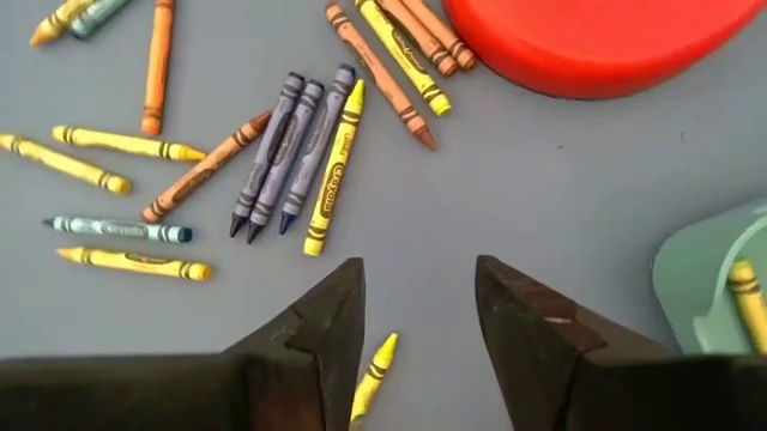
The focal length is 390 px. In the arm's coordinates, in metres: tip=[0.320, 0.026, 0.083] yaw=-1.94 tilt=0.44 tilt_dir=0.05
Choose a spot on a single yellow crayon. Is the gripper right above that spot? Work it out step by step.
Single yellow crayon: pixel (373, 377)
Spot straight below the gripper: (436, 262)
Offset right in the picture ~ -0.031 m
Offset up in the picture ~ -0.058 m
Picture right, in the arm's axes = (cos(yaw), sin(yaw)) = (cos(-1.94), sin(-1.94)) = (-0.361, -0.933)
Picture up, in the arm's axes = (-sin(yaw), cos(yaw)) = (0.933, -0.361)
Move = offset right * picture right + offset up * picture up = -0.031 * (-0.361, -0.933) + (-0.058) * (0.933, -0.361) = (-0.043, 0.050) m
New position = tip + move = (0.320, 0.026) + (-0.043, 0.050) = (0.277, 0.076) m
Length of the move = sqrt((-0.043)**2 + 0.050**2) = 0.066 m
Lined up (within 0.02 m)? 0.066 >= 0.02, so no
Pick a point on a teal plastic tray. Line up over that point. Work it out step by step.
Teal plastic tray: pixel (707, 281)
Spot straight below the gripper: (436, 262)
Offset right in the picture ~ 0.093 m
Offset up in the picture ~ -0.002 m
Picture right, in the arm's axes = (cos(yaw), sin(yaw)) = (cos(-1.94), sin(-1.94)) = (-0.361, -0.933)
Picture up, in the arm's axes = (-sin(yaw), cos(yaw)) = (0.933, -0.361)
Move = offset right * picture right + offset up * picture up = 0.093 * (-0.361, -0.933) + (-0.002) * (0.933, -0.361) = (-0.035, -0.086) m
New position = tip + move = (0.320, 0.026) + (-0.035, -0.086) = (0.285, -0.060) m
Length of the move = sqrt((-0.035)**2 + (-0.086)**2) = 0.093 m
Lined up to begin with (within 0.02 m)? 0.093 >= 0.02, so no
